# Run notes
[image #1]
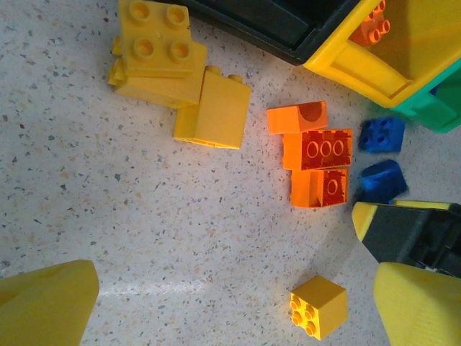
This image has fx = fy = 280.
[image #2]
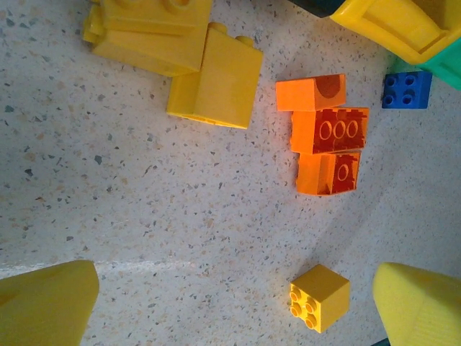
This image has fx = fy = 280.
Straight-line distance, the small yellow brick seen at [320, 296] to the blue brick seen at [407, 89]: 8 inches.
